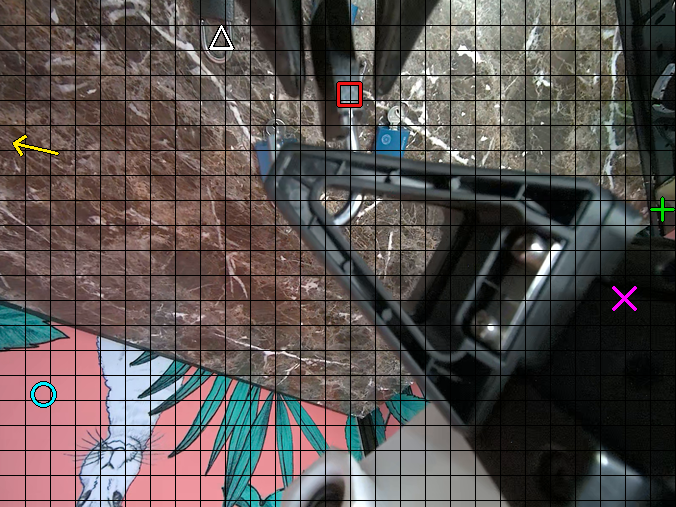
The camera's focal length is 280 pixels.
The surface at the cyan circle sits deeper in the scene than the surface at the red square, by 0.286 metres.
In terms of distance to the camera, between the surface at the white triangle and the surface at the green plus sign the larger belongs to the surface at the green plus sign.
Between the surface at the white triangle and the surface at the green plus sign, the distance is 0.710 metres.
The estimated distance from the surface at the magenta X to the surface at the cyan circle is 0.555 metres.
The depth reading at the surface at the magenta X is 0.059 metres.
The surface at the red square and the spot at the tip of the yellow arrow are 0.356 metres apart.
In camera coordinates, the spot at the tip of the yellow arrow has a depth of 0.264 metres.
